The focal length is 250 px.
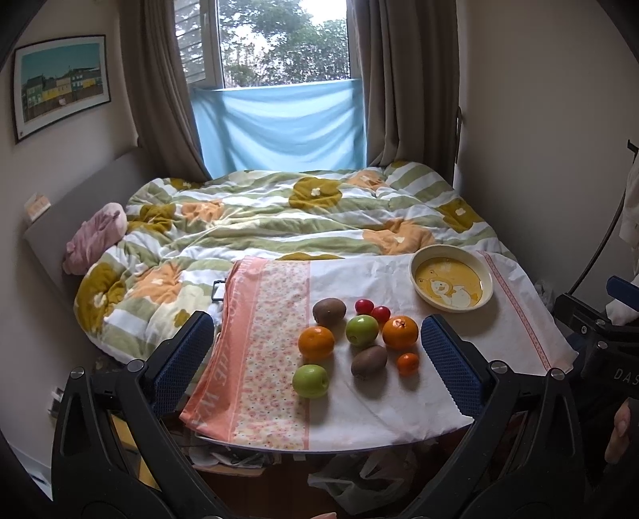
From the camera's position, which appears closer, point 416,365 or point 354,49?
point 416,365

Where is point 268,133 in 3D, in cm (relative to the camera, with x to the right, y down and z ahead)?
(-33.3, -74.7, 152.3)

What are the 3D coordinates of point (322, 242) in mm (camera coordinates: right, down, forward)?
(18, -8, 913)

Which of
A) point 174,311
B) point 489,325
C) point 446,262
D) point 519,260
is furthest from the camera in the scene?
point 519,260

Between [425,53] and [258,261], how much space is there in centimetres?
145.1

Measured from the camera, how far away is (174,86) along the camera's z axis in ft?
3.605

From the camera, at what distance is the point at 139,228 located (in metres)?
0.928

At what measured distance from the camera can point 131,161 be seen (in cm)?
116.9

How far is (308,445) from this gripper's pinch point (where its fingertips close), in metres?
0.266

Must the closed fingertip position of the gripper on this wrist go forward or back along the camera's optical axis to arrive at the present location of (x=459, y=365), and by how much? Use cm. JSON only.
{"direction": "back", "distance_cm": 5.7}

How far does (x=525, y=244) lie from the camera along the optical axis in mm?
840

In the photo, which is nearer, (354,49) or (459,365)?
(459,365)

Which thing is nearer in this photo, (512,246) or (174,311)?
(174,311)

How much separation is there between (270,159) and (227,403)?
5.144 ft

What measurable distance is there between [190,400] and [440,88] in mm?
1727

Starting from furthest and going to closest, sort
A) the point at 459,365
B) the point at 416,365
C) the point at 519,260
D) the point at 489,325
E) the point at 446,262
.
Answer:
the point at 519,260
the point at 446,262
the point at 489,325
the point at 416,365
the point at 459,365

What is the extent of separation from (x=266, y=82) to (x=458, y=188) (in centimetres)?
145.6

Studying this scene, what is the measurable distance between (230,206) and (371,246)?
70.8cm

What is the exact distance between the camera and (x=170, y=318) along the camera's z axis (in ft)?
2.199

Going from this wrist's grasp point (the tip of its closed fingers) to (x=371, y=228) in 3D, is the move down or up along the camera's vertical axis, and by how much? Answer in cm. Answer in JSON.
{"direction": "up", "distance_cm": 9.9}

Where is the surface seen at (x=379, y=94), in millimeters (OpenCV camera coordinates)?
(341, -834, 1159)

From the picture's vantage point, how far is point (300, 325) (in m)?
0.433

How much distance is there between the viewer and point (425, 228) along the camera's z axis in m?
0.913

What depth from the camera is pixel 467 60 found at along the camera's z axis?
0.943 metres

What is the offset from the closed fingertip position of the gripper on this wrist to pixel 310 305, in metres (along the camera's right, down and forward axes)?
(-0.015, 0.085, 0.342)

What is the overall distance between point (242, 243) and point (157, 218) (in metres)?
0.499

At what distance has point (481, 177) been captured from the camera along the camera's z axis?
1.150 metres
